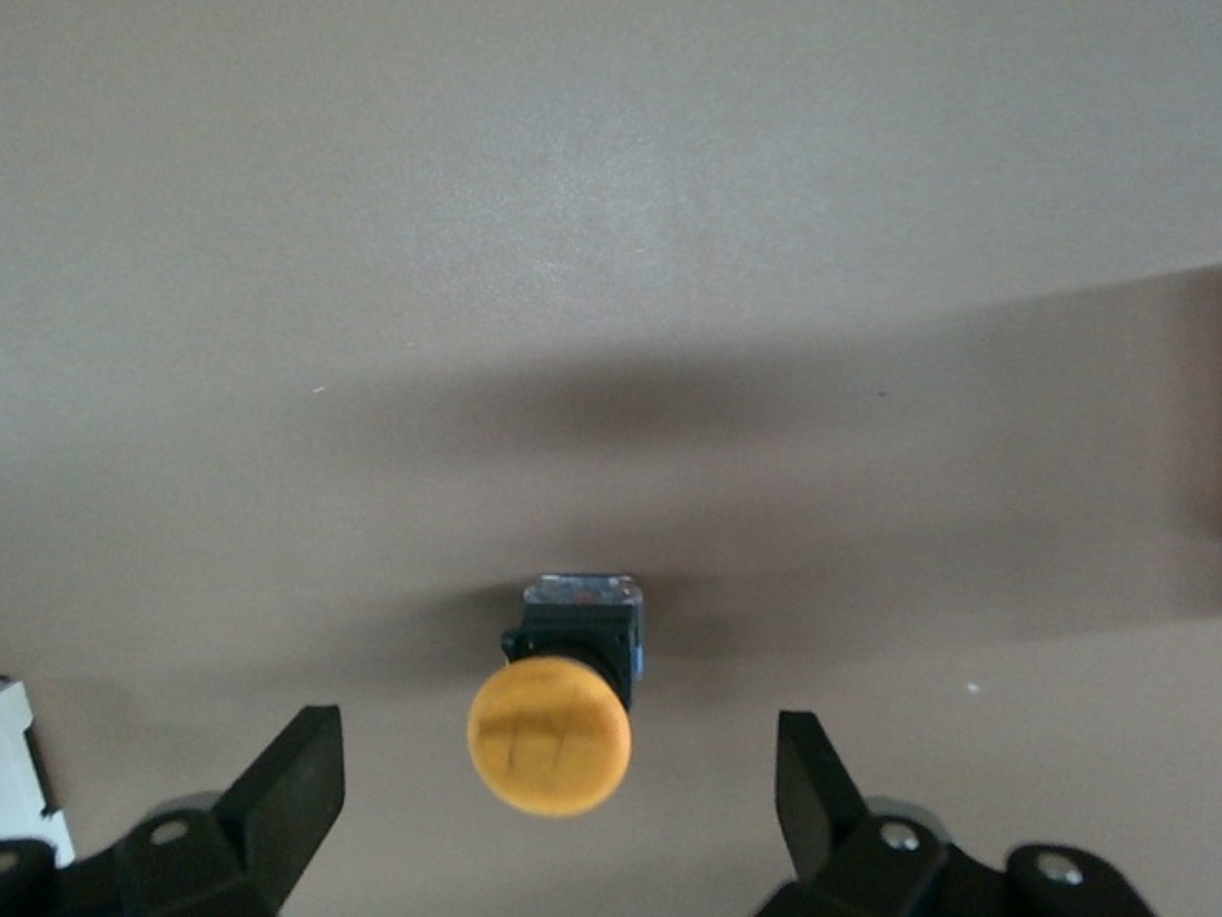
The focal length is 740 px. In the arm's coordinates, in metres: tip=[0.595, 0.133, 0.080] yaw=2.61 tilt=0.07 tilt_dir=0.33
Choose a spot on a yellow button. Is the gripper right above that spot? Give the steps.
Yellow button: pixel (548, 734)
Where the gripper would land: (570, 714)
Gap right in the picture ~ -0.005 m
Gap up in the picture ~ -0.005 m
Picture right, in the arm's axes = (cos(yaw), sin(yaw)) = (cos(2.61), sin(2.61)) = (-0.862, 0.507)
Picture up, in the arm's axes = (-sin(yaw), cos(yaw)) = (-0.507, -0.862)
Move = gap right * picture right + gap up * picture up = -0.005 * (-0.862, 0.507) + (-0.005) * (-0.507, -0.862) = (0.007, 0.002) m
Target = tip + move = (0.595, 0.133) + (0.007, 0.002) = (0.602, 0.135) m
Length of the move = sqrt(0.007**2 + 0.002**2) = 0.007 m
Lined up (within 0.02 m)? 0.007 < 0.02, so yes
